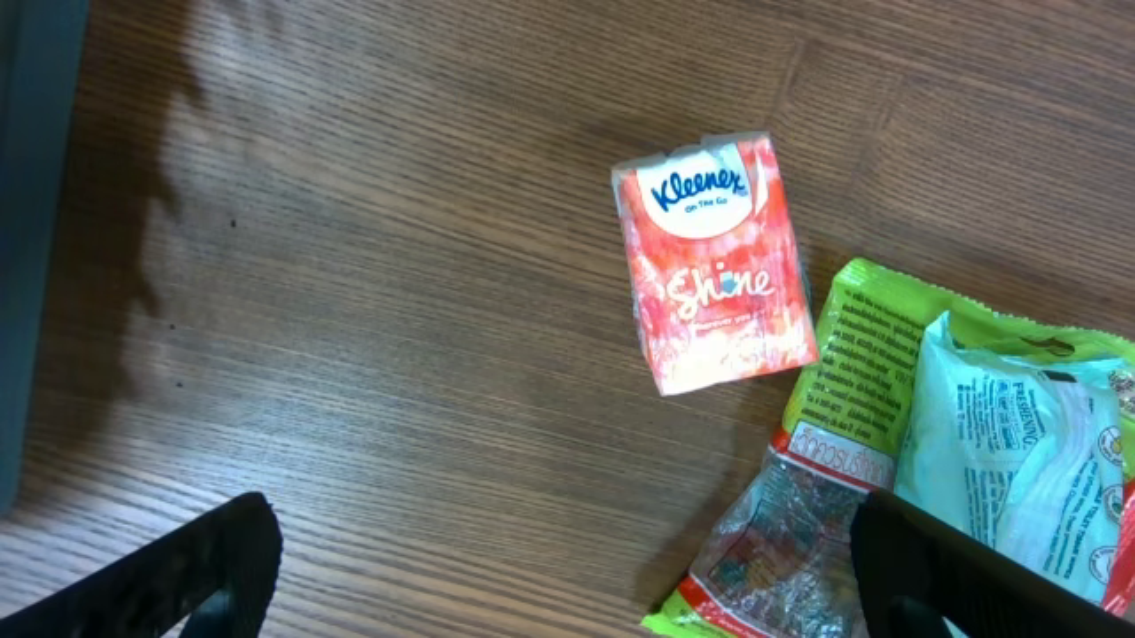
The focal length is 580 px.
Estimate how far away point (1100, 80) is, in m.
0.20
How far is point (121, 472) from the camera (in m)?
0.22
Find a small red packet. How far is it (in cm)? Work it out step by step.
Location: (722, 318)
Edges: (689, 147), (735, 379)
Apparent size = √((735 − 689)² + (379 − 147)²) = 237 px
Actual size ≈ 7.4 cm
Depth = focal length × actual size ÷ apparent size = 580 × 7.4 ÷ 237 = 18.1 cm
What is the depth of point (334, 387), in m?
0.22
